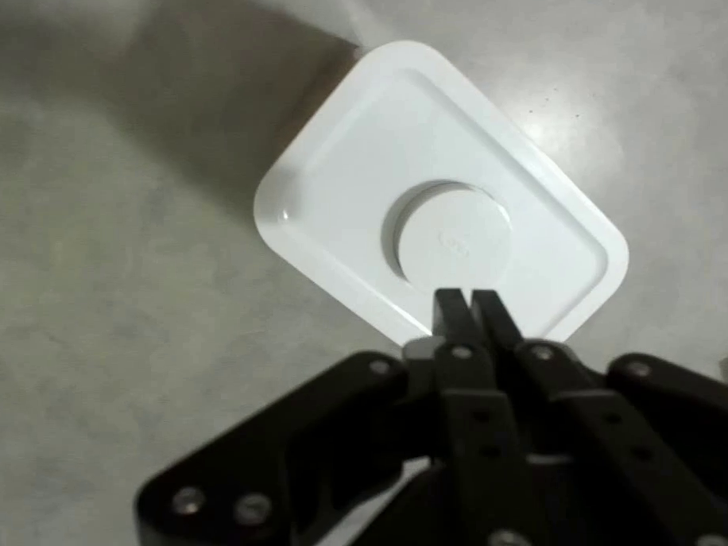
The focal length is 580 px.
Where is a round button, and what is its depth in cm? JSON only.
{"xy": [453, 233], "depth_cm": 24.8}
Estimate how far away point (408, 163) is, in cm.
24.0
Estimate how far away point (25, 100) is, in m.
0.362
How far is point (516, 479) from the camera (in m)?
0.082
